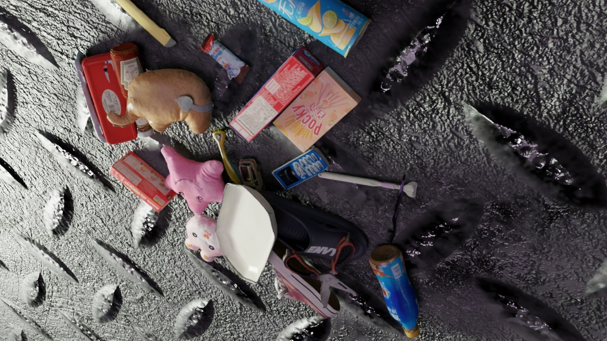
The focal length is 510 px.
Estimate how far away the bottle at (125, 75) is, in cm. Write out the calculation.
Edges: (122, 43), (145, 137)
Real size across the view: about 20.4 cm
Apparent size = sqrt((145 - 122)^2 + (137 - 43)^2) = 97 px
Depth = focal length * real size / apparent size = 510 * 20.4 / 97 = 107.3 cm
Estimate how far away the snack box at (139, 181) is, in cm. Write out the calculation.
Edges: (117, 160), (169, 202)
Real size across the view: about 15.7 cm
Apparent size = sqrt((169 - 117)^2 + (202 - 160)^2) = 67 px
Depth = focal length * real size / apparent size = 510 * 15.7 / 67 = 119.5 cm
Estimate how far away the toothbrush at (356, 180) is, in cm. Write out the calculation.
Edges: (323, 172), (416, 192)
Real size across the view: about 18.1 cm
Apparent size = sqrt((416 - 323)^2 + (192 - 172)^2) = 95 px
Depth = focal length * real size / apparent size = 510 * 18.1 / 95 = 97.2 cm
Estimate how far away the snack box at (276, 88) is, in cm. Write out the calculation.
Edges: (313, 55), (238, 134)
Real size across the view: about 20.0 cm
Apparent size = sqrt((313 - 238)^2 + (134 - 55)^2) = 109 px
Depth = focal length * real size / apparent size = 510 * 20.0 / 109 = 93.6 cm
